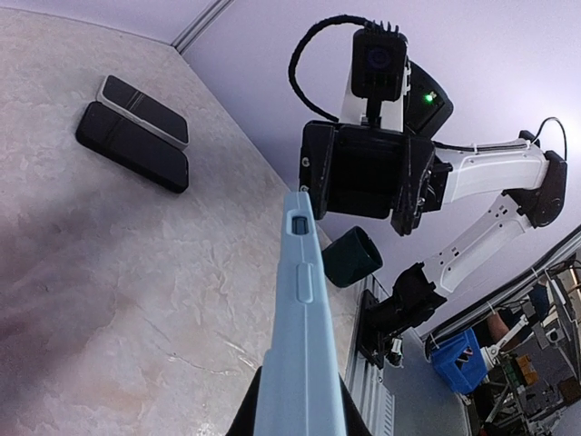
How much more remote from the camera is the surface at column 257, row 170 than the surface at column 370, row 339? Approximately 9.4 centimetres.
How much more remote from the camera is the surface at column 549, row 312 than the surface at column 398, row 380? Approximately 11.8 centimetres.
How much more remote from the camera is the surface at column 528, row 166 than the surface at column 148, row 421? Approximately 15.6 centimetres.
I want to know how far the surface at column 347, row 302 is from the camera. Approximately 56.6 centimetres.
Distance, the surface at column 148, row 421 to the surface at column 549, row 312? Approximately 92.1 centimetres.
